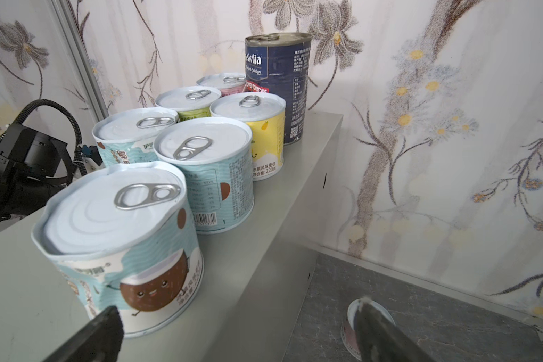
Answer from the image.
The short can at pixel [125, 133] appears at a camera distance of 8.0 in.
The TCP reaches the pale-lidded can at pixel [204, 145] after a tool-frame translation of 0.9 in left, 1.3 in up and 4.2 in forward.
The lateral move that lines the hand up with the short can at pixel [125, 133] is 3.7 in left.
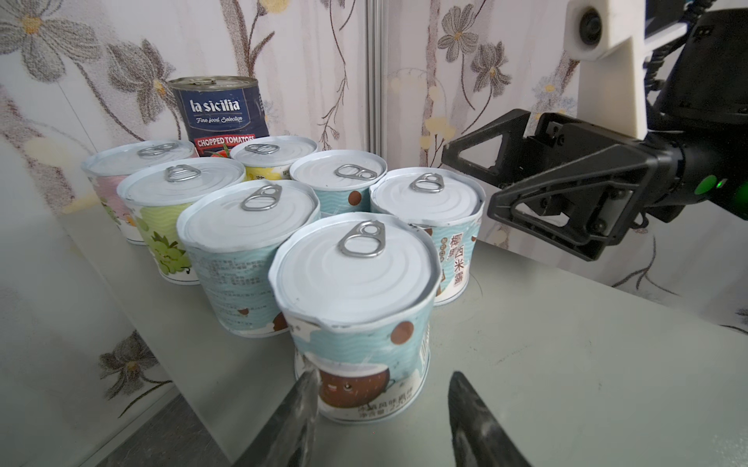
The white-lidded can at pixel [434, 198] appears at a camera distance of 6.4 in.
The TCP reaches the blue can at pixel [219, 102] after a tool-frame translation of 5.5 in left, 3.1 in up and 7.4 in forward.
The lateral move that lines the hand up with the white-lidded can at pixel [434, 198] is 1.4 in right.
